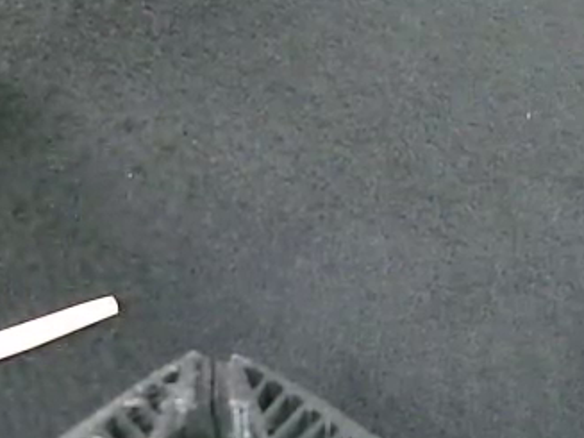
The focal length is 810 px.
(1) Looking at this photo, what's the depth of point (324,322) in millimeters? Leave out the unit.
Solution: 193
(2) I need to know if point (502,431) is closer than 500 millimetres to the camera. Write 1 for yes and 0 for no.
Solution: 1
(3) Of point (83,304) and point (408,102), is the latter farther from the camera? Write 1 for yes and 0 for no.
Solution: 1
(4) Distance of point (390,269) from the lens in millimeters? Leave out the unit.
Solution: 203
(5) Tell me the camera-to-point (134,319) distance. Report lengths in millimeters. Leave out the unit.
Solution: 184
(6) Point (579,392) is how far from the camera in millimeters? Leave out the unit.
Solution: 196
